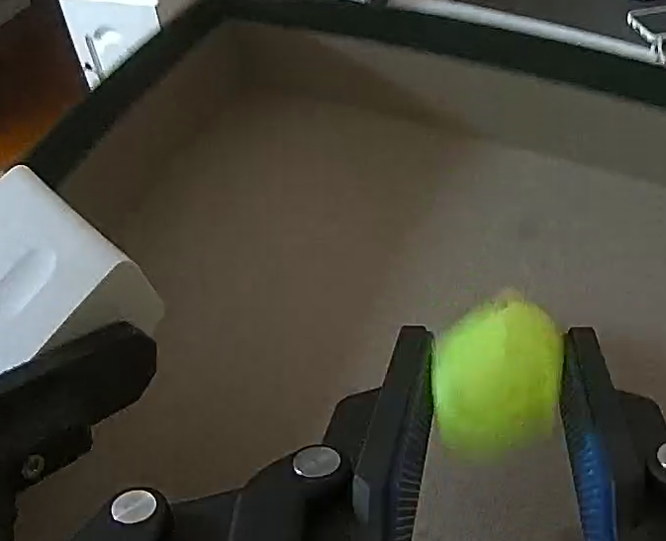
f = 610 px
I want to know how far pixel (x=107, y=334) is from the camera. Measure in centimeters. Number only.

11.2

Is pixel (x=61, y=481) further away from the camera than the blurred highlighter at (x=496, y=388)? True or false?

true

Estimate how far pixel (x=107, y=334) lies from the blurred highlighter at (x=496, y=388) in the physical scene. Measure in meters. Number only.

0.073

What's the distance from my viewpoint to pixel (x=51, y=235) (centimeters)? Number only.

11.7

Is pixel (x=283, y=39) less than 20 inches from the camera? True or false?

true

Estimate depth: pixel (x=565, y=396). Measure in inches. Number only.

4.2

